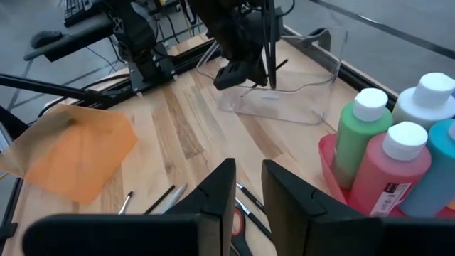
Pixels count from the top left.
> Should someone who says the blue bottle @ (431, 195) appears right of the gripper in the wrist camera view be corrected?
no
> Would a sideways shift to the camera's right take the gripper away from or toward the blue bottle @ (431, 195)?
toward
